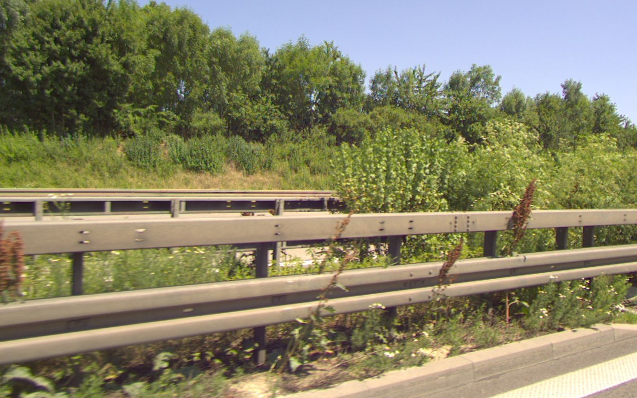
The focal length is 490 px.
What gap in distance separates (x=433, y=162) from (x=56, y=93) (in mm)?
24508

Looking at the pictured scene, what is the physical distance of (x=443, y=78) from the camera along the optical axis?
44.6 metres

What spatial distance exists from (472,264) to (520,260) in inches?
29.6

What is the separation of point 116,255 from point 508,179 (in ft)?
17.4

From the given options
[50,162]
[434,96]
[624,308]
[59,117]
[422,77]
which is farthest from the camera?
[422,77]

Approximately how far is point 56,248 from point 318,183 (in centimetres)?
2721

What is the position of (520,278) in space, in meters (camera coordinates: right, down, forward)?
(2.05, 0.77, 5.01)

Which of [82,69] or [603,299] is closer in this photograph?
[603,299]

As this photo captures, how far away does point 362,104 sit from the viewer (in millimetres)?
39779

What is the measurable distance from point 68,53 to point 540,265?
26809 mm

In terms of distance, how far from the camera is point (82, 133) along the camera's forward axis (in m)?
25.9

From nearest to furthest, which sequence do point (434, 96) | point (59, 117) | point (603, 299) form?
point (603, 299), point (59, 117), point (434, 96)

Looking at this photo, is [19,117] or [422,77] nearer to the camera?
[19,117]

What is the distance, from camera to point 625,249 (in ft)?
19.8

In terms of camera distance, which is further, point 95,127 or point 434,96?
point 434,96

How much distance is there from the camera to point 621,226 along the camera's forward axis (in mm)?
7977

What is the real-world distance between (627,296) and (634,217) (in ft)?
3.47

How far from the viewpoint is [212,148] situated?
28337 mm

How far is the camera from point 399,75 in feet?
135

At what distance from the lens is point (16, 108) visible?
25.2 m

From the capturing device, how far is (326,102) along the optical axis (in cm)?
3705

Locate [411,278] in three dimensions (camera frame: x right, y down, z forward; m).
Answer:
(0.80, 0.66, 4.28)

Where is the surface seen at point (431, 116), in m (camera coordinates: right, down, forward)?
(9.81, -6.96, 42.53)
